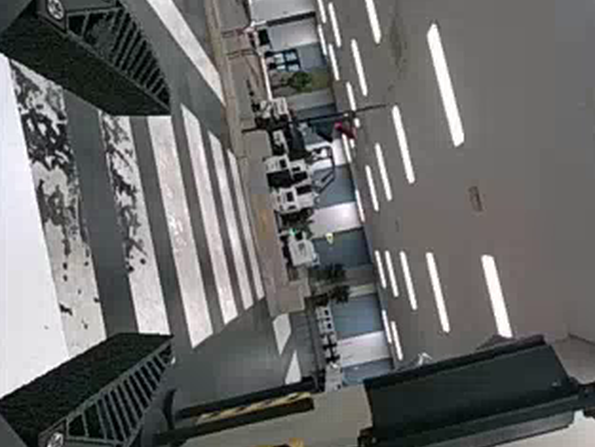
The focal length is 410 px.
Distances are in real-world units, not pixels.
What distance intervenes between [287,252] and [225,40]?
4414 millimetres

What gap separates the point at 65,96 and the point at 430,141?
13.480 ft

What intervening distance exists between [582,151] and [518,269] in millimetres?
1419

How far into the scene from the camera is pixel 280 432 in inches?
94.02

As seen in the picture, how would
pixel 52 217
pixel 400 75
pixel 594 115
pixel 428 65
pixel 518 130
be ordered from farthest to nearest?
pixel 400 75 > pixel 428 65 > pixel 518 130 > pixel 594 115 > pixel 52 217

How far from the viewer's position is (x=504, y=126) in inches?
122.89

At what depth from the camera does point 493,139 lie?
336.9cm

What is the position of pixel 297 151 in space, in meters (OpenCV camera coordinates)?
(0.017, -1.773, 10.157)

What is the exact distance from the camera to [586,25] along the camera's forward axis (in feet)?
6.61

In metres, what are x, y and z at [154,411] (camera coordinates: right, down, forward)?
(-0.777, 1.034, 2.312)

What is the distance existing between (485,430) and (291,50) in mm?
14551

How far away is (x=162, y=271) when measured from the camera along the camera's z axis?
287.3 centimetres

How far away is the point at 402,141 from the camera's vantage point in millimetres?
6479

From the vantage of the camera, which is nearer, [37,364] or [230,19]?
[37,364]

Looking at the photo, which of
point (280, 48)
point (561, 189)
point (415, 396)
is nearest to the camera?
point (415, 396)

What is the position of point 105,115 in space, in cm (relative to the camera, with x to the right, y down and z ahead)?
(-114.8, -65.2, 255.1)

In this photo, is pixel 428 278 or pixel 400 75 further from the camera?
pixel 428 278

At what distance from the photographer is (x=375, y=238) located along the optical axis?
12327mm

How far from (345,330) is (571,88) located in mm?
12827

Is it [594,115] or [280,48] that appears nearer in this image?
[594,115]

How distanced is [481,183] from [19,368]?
3.92 metres

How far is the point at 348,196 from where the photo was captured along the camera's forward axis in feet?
47.14

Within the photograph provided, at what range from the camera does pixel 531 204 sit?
296.4 cm
